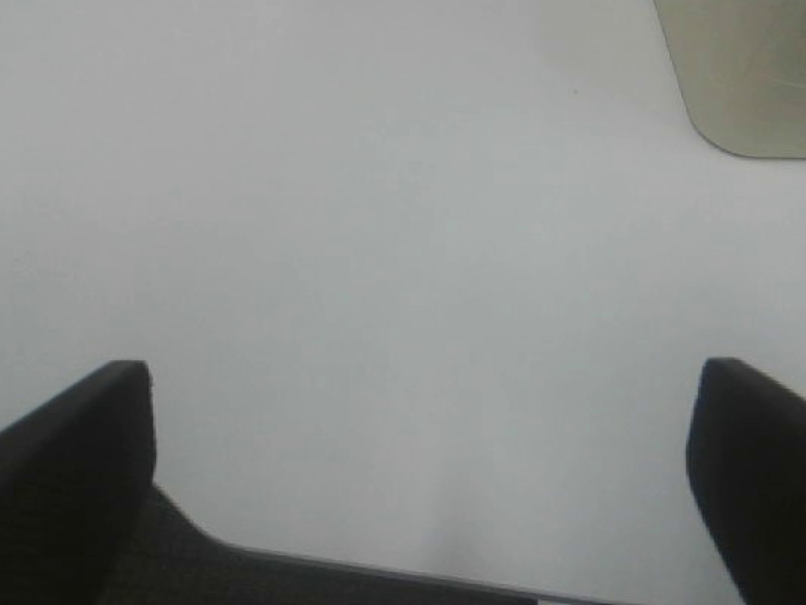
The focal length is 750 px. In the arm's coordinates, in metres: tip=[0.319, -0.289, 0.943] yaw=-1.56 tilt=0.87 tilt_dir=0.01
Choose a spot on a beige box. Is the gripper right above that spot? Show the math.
Beige box: pixel (776, 14)
Where the gripper would land: (413, 549)
Offset right in the image ~ 0.165 m
Offset up in the image ~ 0.215 m
Image right, in the arm's axes = (cos(yaw), sin(yaw)) = (cos(-1.56), sin(-1.56)) = (0.011, -1.000)
Image up, in the arm's axes = (-sin(yaw), cos(yaw)) = (1.000, 0.011)
Move = offset right * image right + offset up * image up = 0.165 * (0.011, -1.000) + 0.215 * (1.000, 0.011) = (0.217, -0.163) m
Goal = tip + move = (0.319, -0.289) + (0.217, -0.163) = (0.536, -0.452) m
Distance to move = sqrt(0.217**2 + (-0.163)**2) = 0.271 m
Lined up (within 0.02 m)? 0.271 >= 0.02, so no
